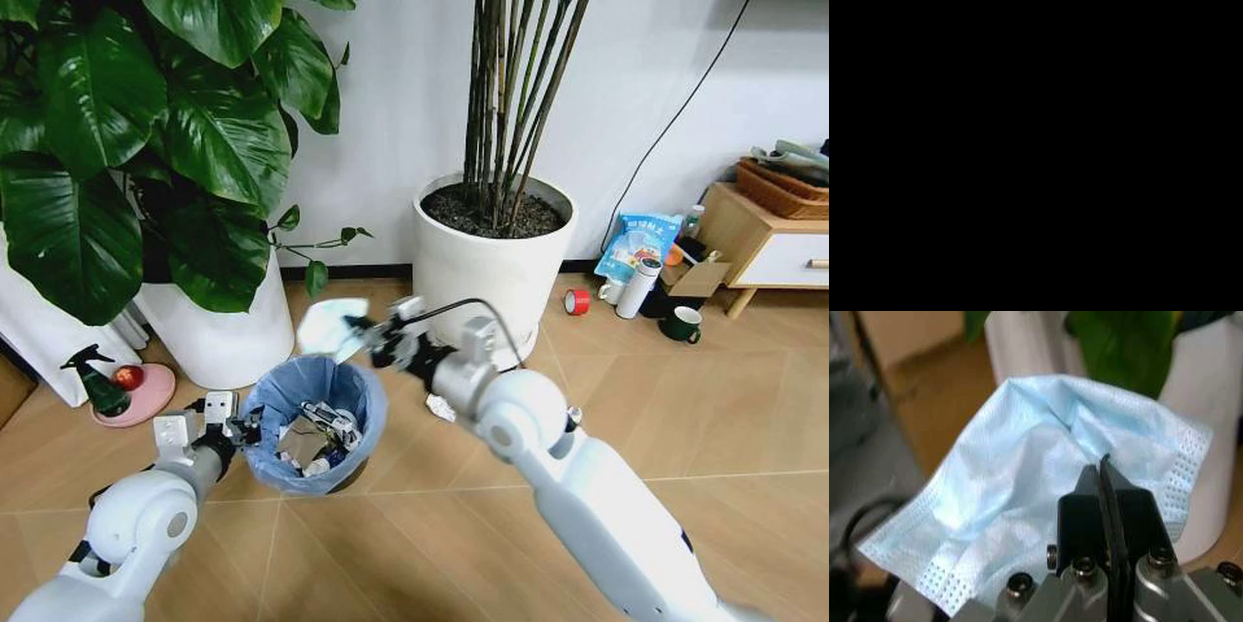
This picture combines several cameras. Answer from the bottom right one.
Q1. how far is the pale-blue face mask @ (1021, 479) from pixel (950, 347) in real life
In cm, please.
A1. about 88.9 cm

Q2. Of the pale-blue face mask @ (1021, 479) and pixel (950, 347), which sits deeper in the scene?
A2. pixel (950, 347)

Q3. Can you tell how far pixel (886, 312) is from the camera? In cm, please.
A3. about 88.3 cm

